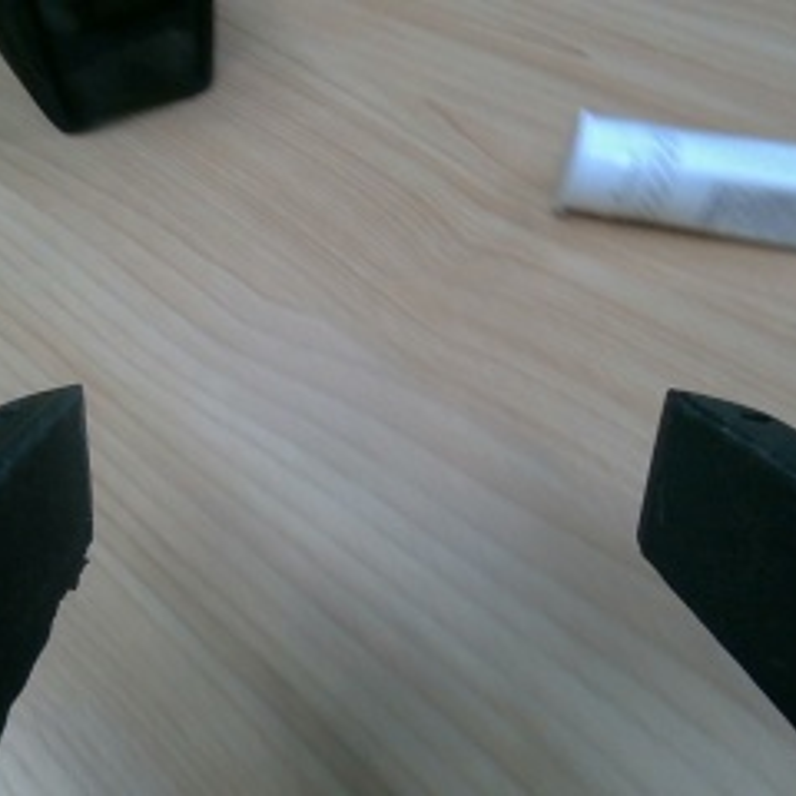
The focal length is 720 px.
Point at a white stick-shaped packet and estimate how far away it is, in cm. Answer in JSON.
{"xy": [754, 184], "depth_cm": 17.9}
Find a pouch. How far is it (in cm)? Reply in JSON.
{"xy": [97, 51], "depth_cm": 21.6}
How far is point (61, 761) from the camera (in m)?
0.127
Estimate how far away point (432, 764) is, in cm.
12.4
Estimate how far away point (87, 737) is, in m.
0.129
